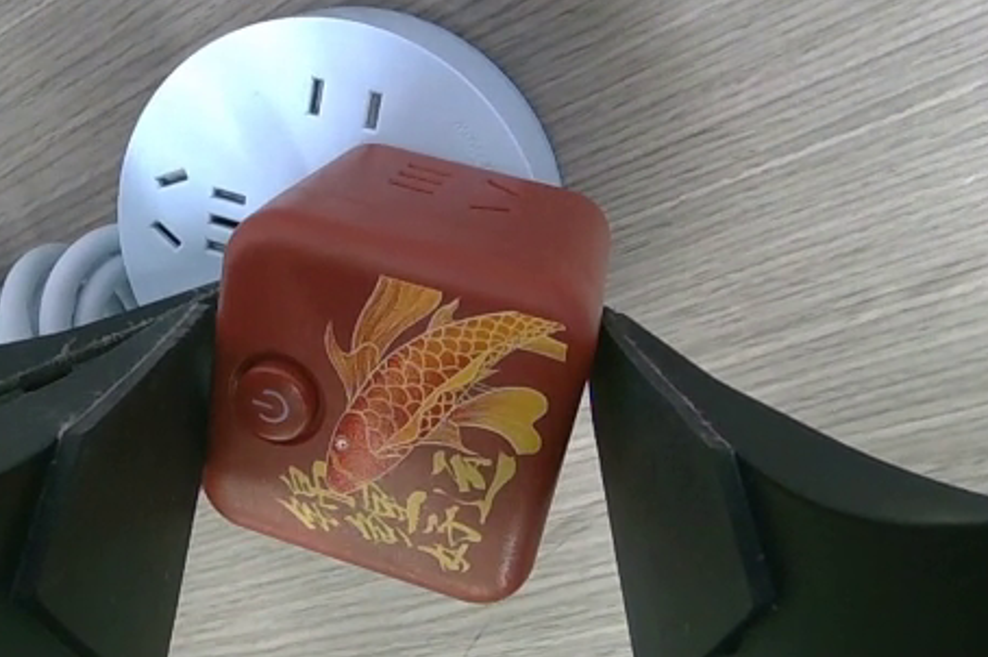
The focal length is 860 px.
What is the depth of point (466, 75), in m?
0.170
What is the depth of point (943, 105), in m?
0.171
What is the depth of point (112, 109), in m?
0.229
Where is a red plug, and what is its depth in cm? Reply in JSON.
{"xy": [412, 296], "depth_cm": 11.8}
